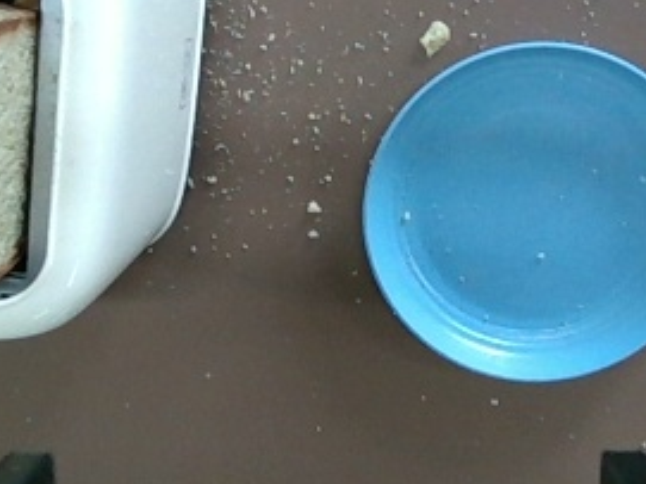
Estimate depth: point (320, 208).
That's 54.6 cm.
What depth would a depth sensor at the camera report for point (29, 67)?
About 37.0 cm from the camera.
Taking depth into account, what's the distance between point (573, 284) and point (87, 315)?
Close to 29.1 cm.
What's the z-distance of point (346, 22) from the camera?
51.1 cm or so.
